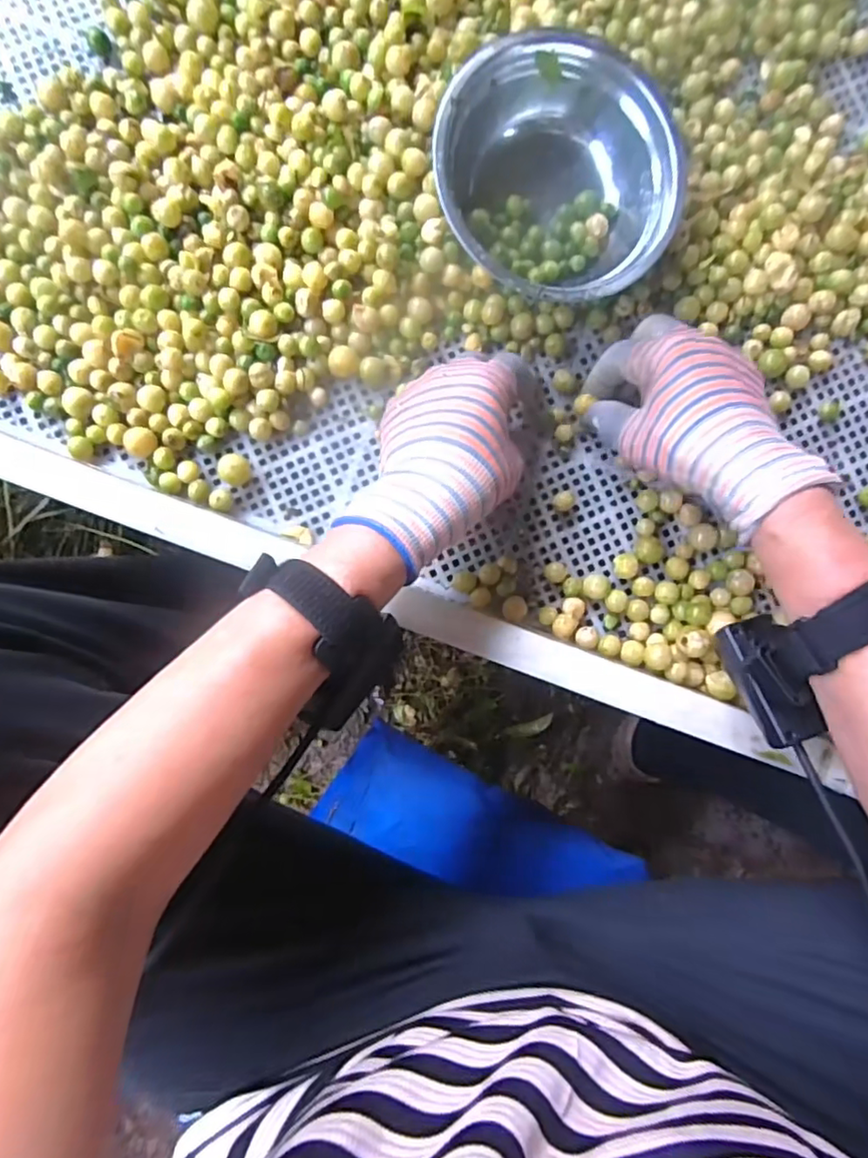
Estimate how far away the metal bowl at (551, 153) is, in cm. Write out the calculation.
Edge pixels: (560, 30), (560, 302)
Physical size ≈ 16.9 cm
Size in the image = 302 - 30 = 272 px
Focal length ≈ 600 px
Depth = focal length * physical size / size in the image = 600 * 16.9 / 272 = 37.3 cm
